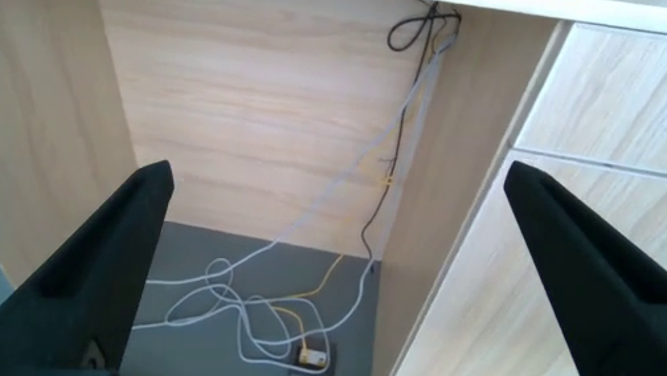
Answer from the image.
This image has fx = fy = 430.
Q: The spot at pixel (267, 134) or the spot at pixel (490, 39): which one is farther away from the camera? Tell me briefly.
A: The spot at pixel (267, 134) is the farther one.
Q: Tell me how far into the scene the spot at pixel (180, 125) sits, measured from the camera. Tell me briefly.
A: Looks like 1.138 m.
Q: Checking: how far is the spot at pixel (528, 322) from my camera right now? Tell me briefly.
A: Depth: 0.647 m.
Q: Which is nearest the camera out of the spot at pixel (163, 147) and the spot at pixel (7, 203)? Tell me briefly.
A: It looks like the spot at pixel (7, 203) is nearer.
